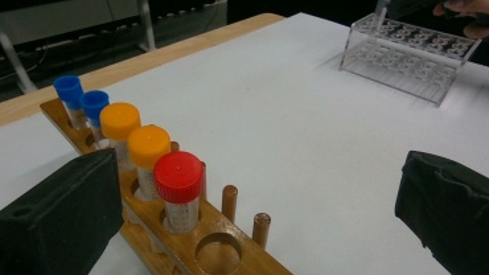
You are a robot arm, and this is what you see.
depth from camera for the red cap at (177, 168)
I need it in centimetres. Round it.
12 centimetres

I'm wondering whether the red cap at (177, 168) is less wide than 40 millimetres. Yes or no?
yes

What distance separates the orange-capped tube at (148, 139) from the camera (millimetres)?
144 millimetres

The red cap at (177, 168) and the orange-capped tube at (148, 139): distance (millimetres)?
34 millimetres

